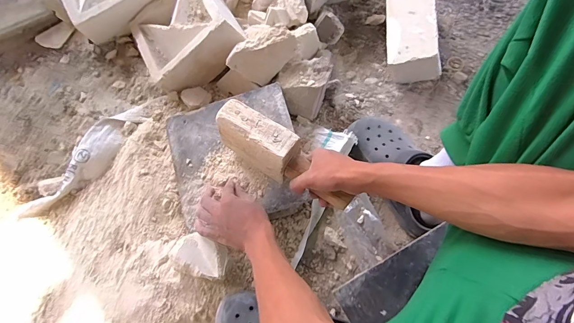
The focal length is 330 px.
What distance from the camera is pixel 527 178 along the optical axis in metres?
0.34

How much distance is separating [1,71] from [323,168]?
2.567 feet

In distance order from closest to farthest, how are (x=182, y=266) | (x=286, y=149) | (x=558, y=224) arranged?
(x=558, y=224), (x=286, y=149), (x=182, y=266)

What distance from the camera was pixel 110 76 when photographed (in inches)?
29.43

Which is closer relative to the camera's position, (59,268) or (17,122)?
(59,268)

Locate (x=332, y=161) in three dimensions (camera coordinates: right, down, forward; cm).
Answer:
(6.7, 0.0, 48.8)

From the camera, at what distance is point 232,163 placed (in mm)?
626

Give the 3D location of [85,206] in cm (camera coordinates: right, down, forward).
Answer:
(-40.4, 9.1, 66.5)

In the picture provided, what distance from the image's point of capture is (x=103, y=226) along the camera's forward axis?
625mm

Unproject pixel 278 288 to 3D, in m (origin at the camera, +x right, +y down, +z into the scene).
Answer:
(-0.009, 0.139, 0.364)

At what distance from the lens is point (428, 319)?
34.2 cm

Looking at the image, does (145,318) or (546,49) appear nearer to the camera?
(546,49)

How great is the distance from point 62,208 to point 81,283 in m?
0.17

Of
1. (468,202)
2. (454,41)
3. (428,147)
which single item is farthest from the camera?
(454,41)

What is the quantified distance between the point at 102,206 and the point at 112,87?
26.7 cm

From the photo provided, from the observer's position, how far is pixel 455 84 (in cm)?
74.7

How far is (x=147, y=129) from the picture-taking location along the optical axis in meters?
0.68

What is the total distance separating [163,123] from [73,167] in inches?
7.70

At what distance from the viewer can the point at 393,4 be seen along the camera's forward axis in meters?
0.72

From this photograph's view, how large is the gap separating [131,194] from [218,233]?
0.22 m

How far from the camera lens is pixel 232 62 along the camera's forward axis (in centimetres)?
65.5

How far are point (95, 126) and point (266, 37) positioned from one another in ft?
1.29

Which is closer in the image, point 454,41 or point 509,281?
point 509,281
